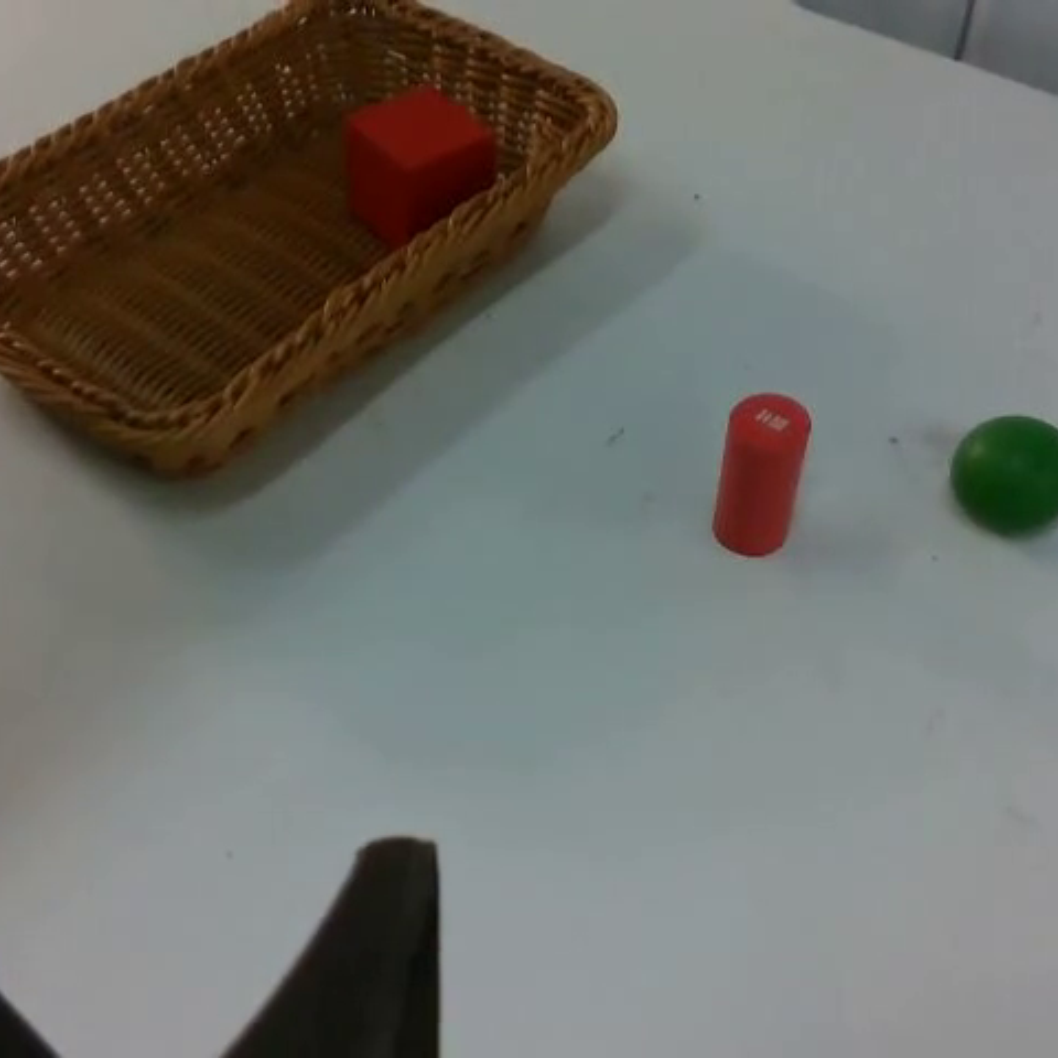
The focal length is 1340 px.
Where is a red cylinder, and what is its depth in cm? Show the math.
Position in the image: (761, 474)
Endpoints: (747, 556), (774, 393)
Size in pixels = √((774 − 747)² + (556 − 393)²) = 165 px
Actual size ≈ 6.5 cm
Distance from the camera = focal length × actual size / size in pixels = 1340 × 6.5 / 165 = 52.8 cm
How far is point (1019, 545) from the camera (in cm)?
51.4
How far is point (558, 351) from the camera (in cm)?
59.8
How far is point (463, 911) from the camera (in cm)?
42.3
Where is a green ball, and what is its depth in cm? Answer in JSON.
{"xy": [1015, 474], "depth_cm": 49.5}
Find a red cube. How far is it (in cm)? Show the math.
Position in the image: (419, 159)
Endpoints: (349, 197), (477, 114)
Size in pixels = √((477 − 349)² + (197 − 114)²) = 153 px
Actual size ≈ 7.0 cm
Distance from the camera = focal length × actual size / size in pixels = 1340 × 7.0 / 153 = 61.3 cm
